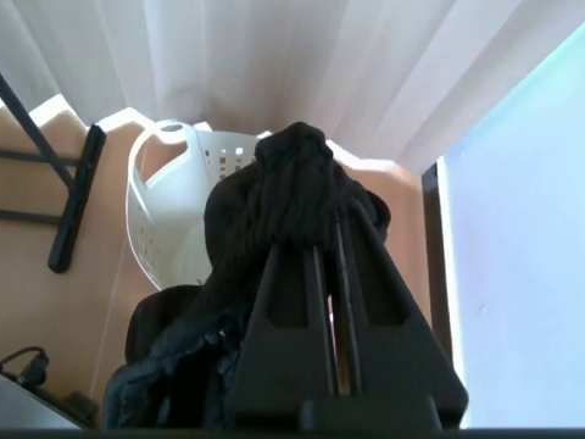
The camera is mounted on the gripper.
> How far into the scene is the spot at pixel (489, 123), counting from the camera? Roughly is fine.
954 mm
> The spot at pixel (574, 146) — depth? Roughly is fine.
701 mm
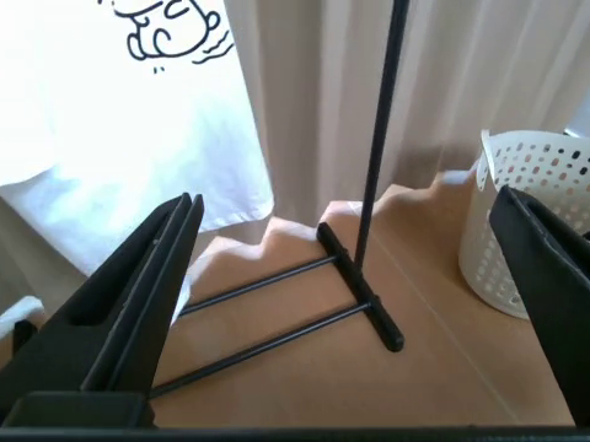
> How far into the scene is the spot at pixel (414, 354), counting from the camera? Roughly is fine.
915 mm
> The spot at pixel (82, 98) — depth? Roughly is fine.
400 mm
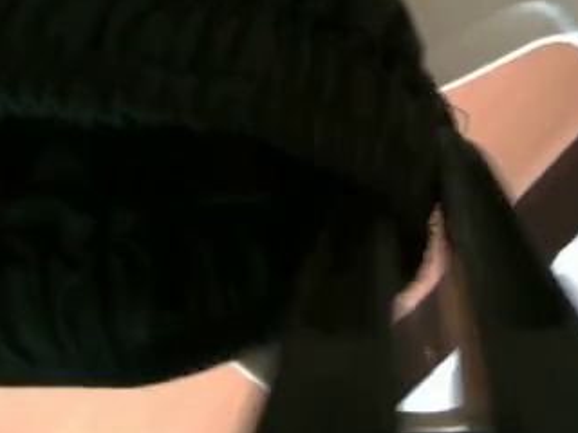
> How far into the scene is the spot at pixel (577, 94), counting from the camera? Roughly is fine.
553 mm
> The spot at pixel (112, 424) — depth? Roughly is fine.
773 mm
